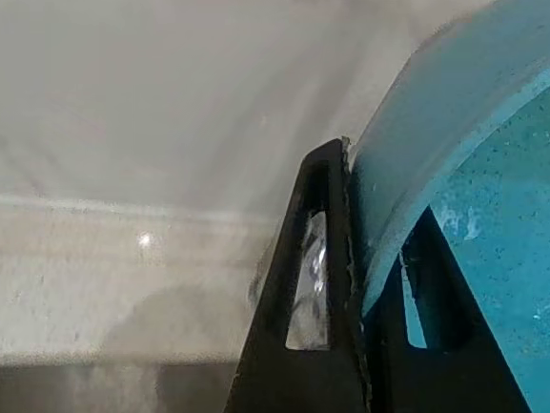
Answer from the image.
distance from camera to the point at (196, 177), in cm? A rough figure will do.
53cm

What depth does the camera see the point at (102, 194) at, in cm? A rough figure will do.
51cm

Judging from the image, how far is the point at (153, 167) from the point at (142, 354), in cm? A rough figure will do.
15cm

